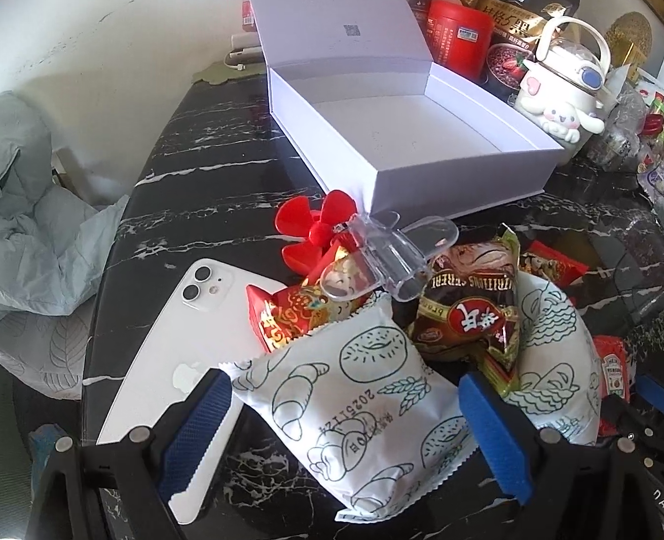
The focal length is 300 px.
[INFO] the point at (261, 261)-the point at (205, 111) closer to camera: point at (261, 261)
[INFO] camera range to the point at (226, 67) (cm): 43.3
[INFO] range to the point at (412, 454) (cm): 9.3
